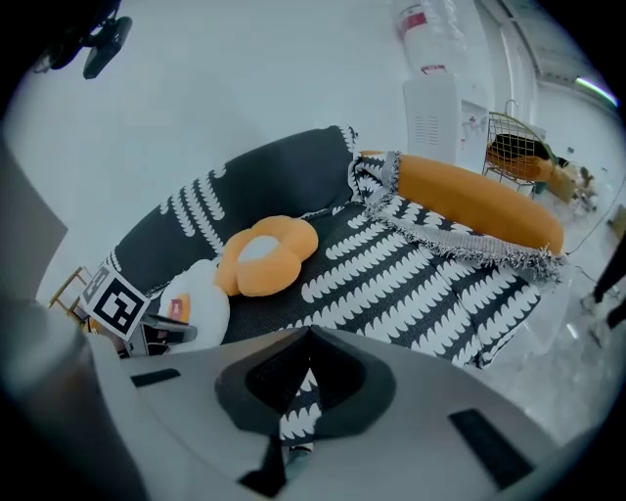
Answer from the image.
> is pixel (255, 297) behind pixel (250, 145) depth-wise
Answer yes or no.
No
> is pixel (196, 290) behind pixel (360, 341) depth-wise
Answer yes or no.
Yes
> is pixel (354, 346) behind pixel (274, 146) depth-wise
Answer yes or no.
No
